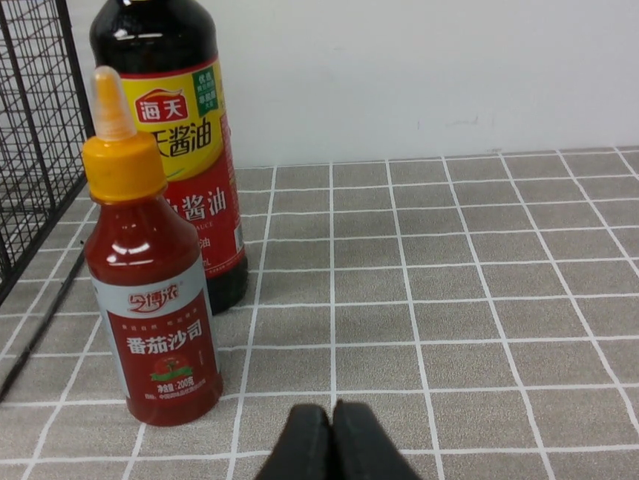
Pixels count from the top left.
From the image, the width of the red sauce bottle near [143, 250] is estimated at 5 centimetres.
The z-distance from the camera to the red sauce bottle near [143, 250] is 29 centimetres.
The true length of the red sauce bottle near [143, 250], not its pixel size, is 17 centimetres.
